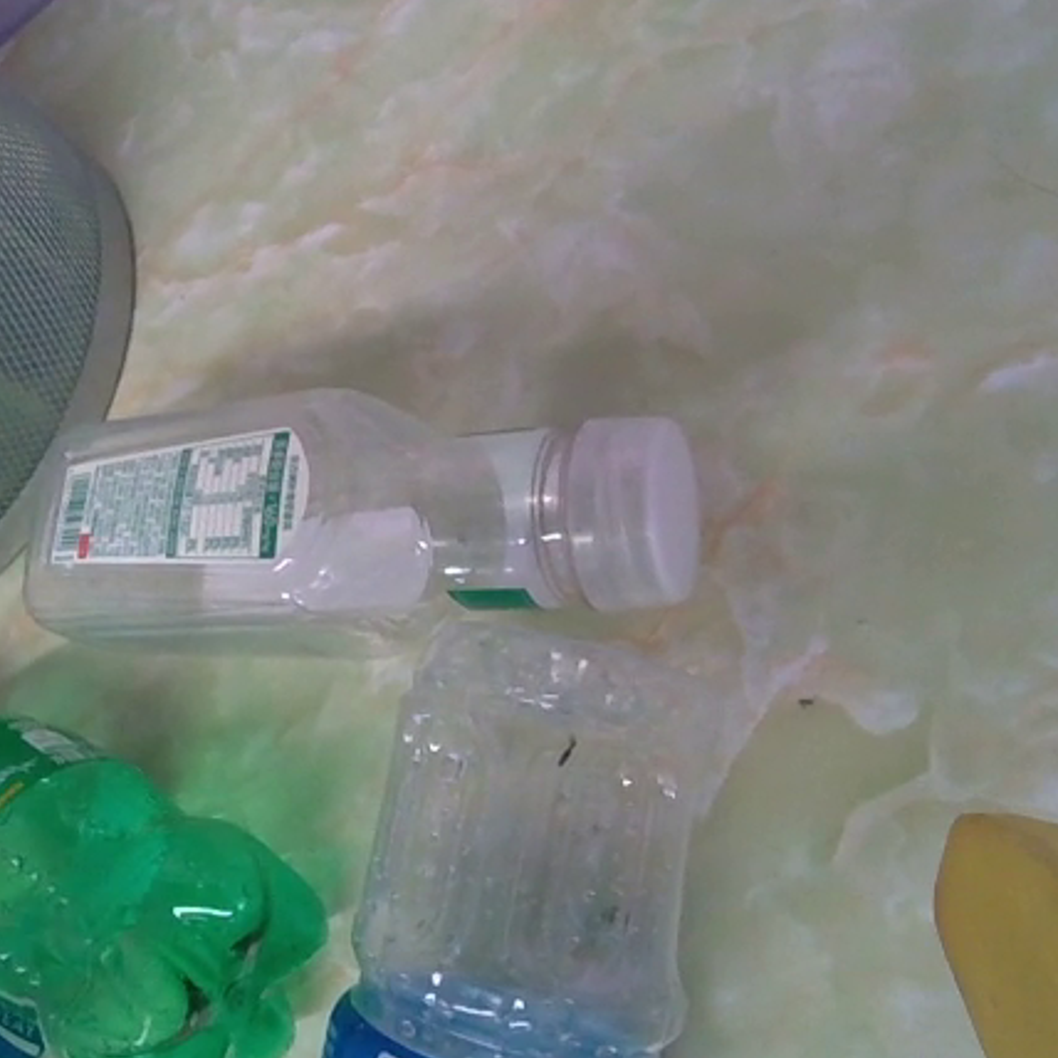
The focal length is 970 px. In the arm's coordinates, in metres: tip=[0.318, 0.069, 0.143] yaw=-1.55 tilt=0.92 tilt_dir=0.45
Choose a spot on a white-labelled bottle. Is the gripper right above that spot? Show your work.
White-labelled bottle: at (310, 535)
Spot straight below the gripper: (753, 868)
Offset right in the picture ≈ -0.071 m
Offset up in the picture ≈ 0.068 m
Picture right, in the arm's axes = (cos(yaw), sin(yaw)) = (cos(-1.55), sin(-1.55)) = (0.021, -1.000)
Picture up, in the arm's axes = (-sin(yaw), cos(yaw)) = (1.000, 0.021)
Move = offset right × picture right + offset up × picture up = -0.071 × (0.021, -1.000) + 0.068 × (1.000, 0.021) = (0.067, 0.072) m
Target = tip + move = (0.318, 0.069) + (0.067, 0.072) = (0.385, 0.141) m
Length of the move = √(0.067² + 0.072²) = 0.098 m
Lined up (within 0.02 m)? 0.098 ≥ 0.02, so no
